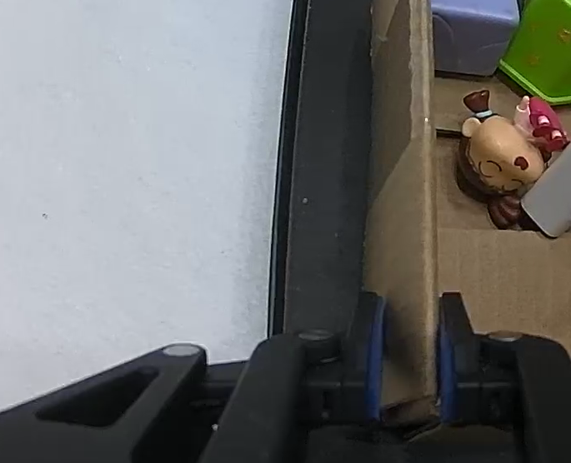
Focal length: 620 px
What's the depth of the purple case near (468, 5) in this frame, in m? 0.217 meters from the camera.
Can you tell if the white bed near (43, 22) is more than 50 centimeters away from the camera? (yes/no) no
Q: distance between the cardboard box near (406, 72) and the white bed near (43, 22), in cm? 20.3 centimeters
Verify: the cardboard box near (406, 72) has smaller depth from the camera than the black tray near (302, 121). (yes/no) yes
